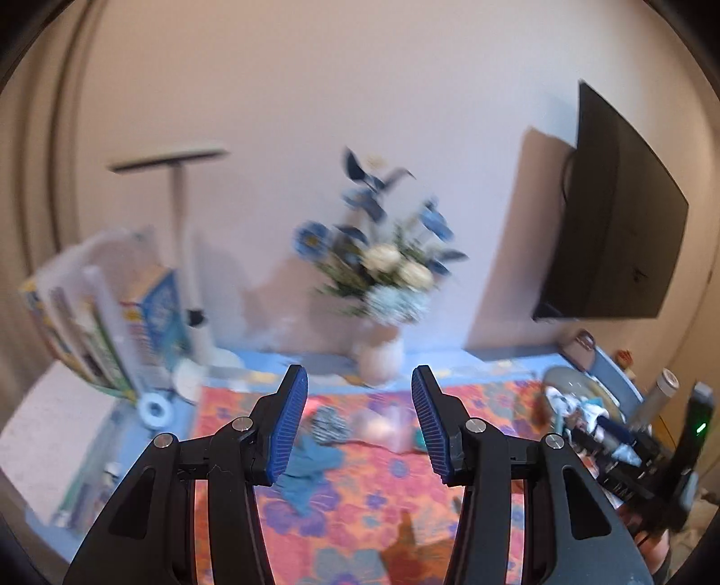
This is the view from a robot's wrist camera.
**Question:** I'd like the distance from the camera to the crumpled blue cloth near (311,464). I need it in centimeters. A rough figure will do. Tell me briefly.
**Answer:** About 35 cm from the camera.

**Question:** What depth does the camera see point (329,525) at? I need it in centimeters. A rough figure will do. Tell me briefly.
**Answer:** Looks like 28 cm.

**Question:** Order point (168,119) and point (204,370) by distance to the camera: which is closest? Answer in a sentence.
**Answer:** Point (168,119) is closer.

**Question:** Compare the floral cloth near (360,504) with point (140,374): which one is closer to the camera? Tell me briefly.
**Answer:** the floral cloth near (360,504)

**Question:** From where this photo was taken, how far away is point (232,330)? I need it in centimeters. A rough figure will do. Answer in a sentence.
**Answer:** That's 56 cm.

**Question:** How far off is point (337,452) from whoever took this picture? I need it in centimeters. A rough figure will do. Tell me briefly.
**Answer:** 37 cm from the camera.

**Question:** Report the depth value at point (570,181). I need it in centimeters. A rough figure will do. Tell me briefly.
**Answer:** About 38 cm.

**Question:** What is the Euclidean distance between the crumpled blue cloth near (311,464) and the floral cloth near (360,504)? I need it in centimeters. A rough figure will do. Tell me briefly.
**Answer:** Around 9 cm.

